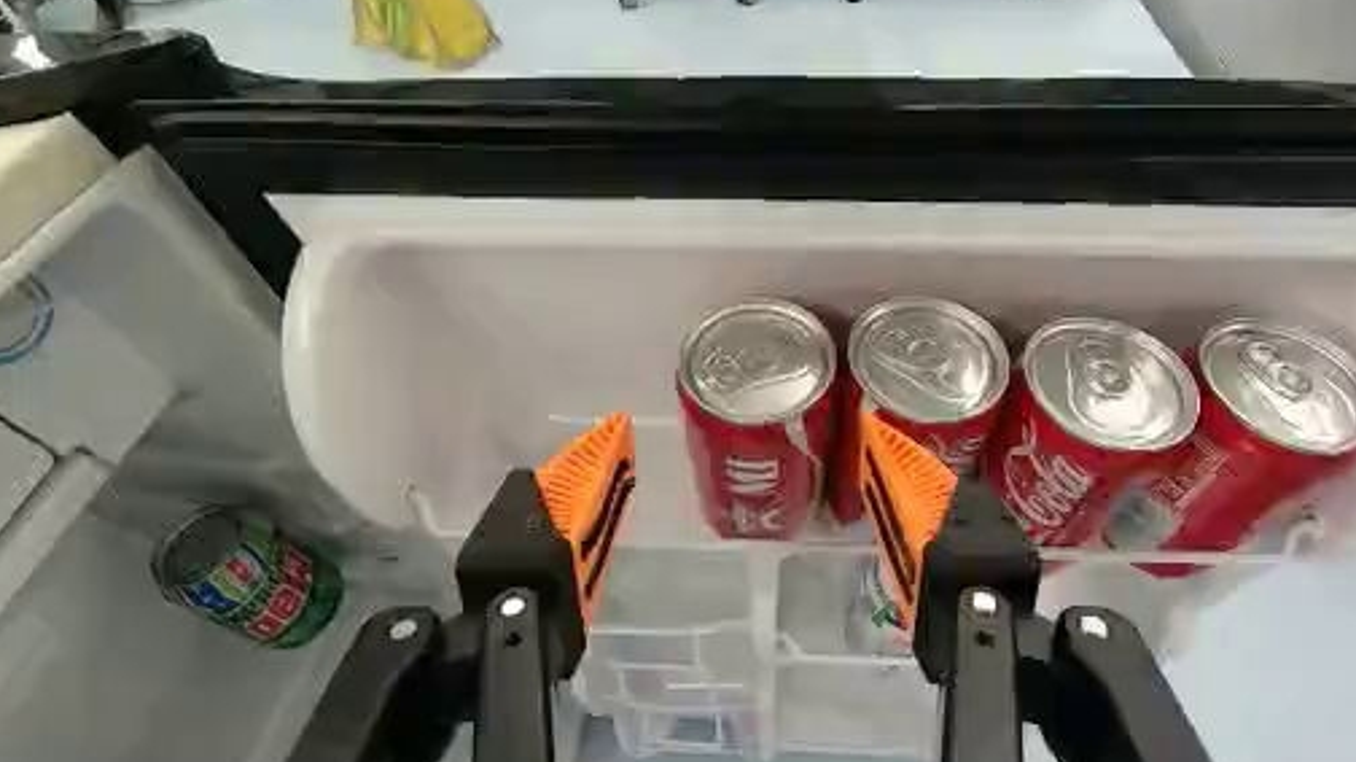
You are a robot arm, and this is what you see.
- How broad is the end can, in centimetres? Digits only.
= 4.9
- Could you check which is nearer to the camera, the door shelf or the end can?
= end can
